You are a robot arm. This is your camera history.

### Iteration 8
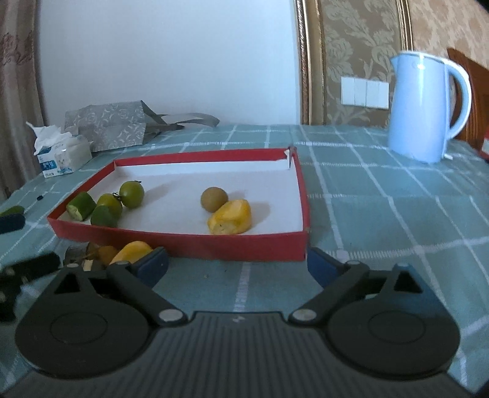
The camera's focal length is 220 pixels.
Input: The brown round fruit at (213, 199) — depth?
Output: Close to 0.261 meters.
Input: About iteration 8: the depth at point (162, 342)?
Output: I'd say 0.044 meters.
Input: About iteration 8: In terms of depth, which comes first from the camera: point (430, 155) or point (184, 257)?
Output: Point (184, 257).

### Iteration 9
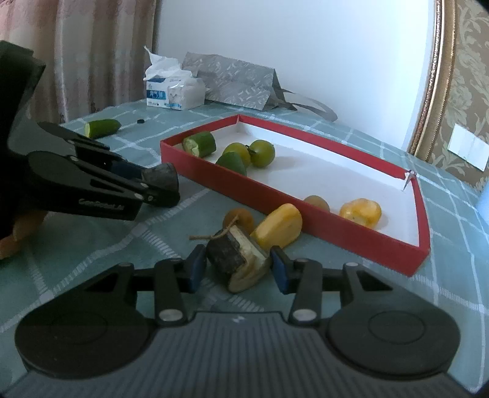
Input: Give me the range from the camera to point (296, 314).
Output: 0.058 meters or so.
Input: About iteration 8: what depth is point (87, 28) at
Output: It's roughly 0.641 meters from the lens.
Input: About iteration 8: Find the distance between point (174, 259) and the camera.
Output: Point (174, 259) sits about 0.208 meters away.

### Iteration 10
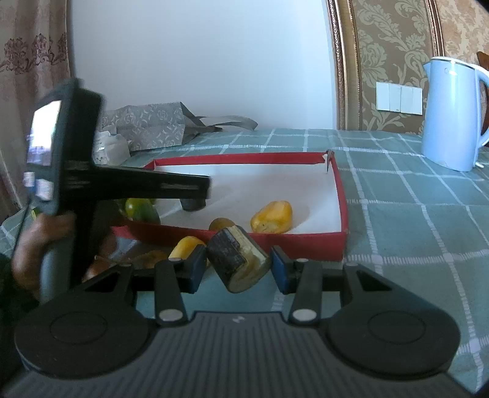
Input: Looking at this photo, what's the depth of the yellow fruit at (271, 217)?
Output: It's 0.230 meters away.
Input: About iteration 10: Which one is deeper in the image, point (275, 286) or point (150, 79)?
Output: I think point (150, 79).

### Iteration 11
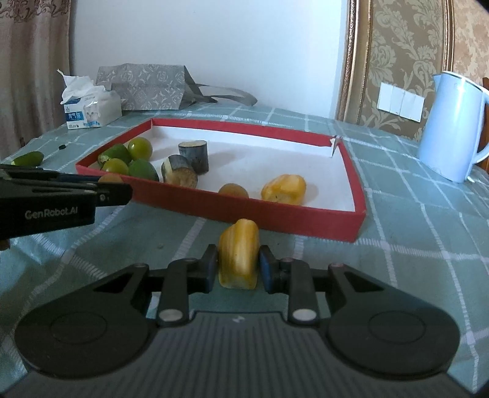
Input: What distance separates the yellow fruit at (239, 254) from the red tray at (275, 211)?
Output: 0.068 meters

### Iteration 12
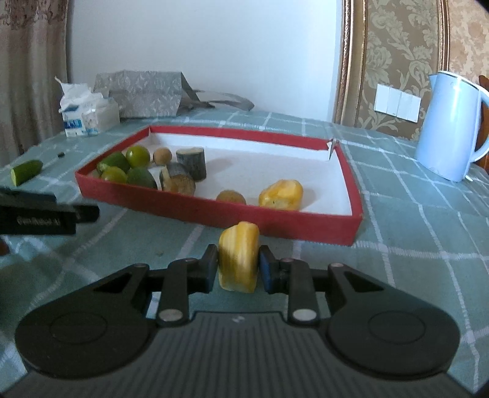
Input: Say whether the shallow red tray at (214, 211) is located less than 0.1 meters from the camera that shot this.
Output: No
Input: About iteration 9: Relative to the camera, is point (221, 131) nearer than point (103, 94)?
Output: Yes
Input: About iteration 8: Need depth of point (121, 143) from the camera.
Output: I'd estimate 0.539 meters.

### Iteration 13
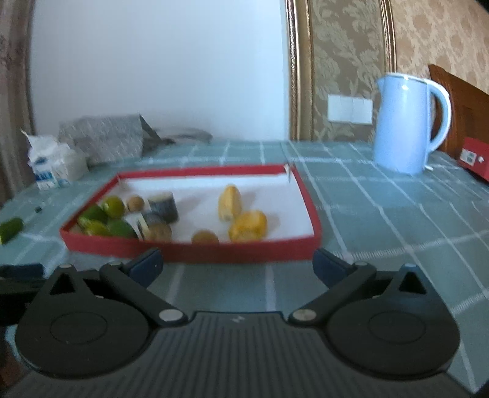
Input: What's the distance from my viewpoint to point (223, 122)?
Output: I'd say 0.818 meters.
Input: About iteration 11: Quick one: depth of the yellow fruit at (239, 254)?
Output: I'd estimate 0.127 meters.
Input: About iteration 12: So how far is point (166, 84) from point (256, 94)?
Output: Best guess: 0.360 meters.
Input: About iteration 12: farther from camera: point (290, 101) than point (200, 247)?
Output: Yes
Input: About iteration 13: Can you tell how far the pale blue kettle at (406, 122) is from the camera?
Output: About 0.404 meters.
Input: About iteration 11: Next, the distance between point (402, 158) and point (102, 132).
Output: Approximately 0.651 meters.
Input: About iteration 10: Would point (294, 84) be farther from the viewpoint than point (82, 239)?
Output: Yes
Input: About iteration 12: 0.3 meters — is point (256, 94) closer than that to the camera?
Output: No
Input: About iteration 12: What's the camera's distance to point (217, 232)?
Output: The depth is 0.209 meters.
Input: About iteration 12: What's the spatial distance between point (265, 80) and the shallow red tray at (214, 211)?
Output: Roughly 0.686 meters in a straight line.
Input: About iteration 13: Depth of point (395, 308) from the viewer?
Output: Approximately 0.050 meters.
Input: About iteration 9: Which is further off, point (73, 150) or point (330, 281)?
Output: Point (73, 150).
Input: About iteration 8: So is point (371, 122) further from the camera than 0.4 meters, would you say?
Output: Yes
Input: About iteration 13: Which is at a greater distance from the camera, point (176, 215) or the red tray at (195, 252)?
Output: Point (176, 215) is the more distant one.
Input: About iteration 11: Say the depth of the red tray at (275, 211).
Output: 0.184 meters or so.
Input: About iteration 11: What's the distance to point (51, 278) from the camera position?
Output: 0.131 meters from the camera.
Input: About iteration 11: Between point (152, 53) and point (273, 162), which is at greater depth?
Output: Point (152, 53).
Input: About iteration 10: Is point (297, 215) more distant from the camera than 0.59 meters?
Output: No
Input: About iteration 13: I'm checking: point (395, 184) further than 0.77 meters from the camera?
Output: No
